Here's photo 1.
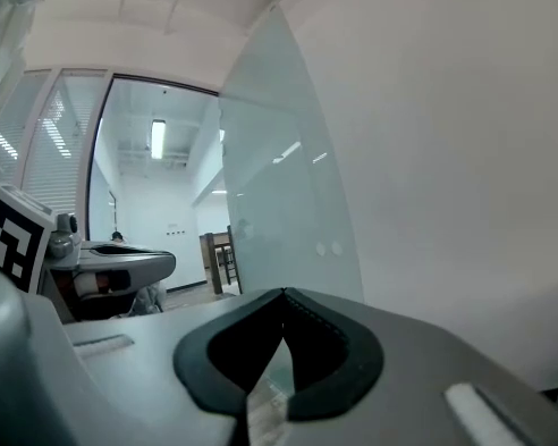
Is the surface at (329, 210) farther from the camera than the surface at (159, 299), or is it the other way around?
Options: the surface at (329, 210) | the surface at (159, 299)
the surface at (159, 299)

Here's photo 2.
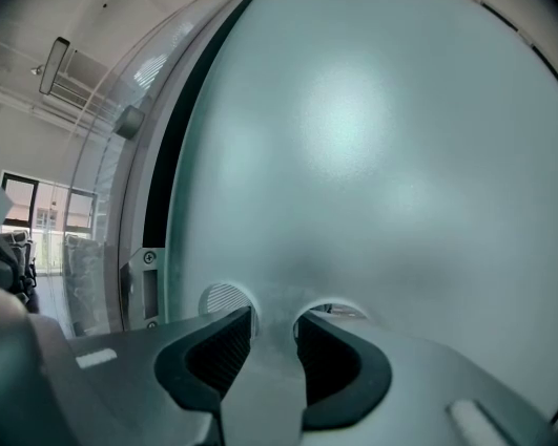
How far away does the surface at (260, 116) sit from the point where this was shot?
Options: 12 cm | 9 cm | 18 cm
12 cm

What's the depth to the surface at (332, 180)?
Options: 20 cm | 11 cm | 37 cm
11 cm

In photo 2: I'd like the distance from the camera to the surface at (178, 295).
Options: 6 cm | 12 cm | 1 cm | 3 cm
12 cm

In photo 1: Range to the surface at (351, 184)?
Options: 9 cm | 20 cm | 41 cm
41 cm

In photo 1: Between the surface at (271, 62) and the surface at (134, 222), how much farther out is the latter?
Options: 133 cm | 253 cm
253 cm

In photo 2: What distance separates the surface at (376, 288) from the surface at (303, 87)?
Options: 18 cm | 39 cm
18 cm

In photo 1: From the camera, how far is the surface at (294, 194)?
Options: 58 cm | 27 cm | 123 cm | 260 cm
58 cm

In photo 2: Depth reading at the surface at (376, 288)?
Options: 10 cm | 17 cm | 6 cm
10 cm

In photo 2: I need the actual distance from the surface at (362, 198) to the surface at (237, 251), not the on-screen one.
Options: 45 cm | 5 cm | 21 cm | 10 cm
10 cm

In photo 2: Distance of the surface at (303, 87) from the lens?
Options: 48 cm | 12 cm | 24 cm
12 cm

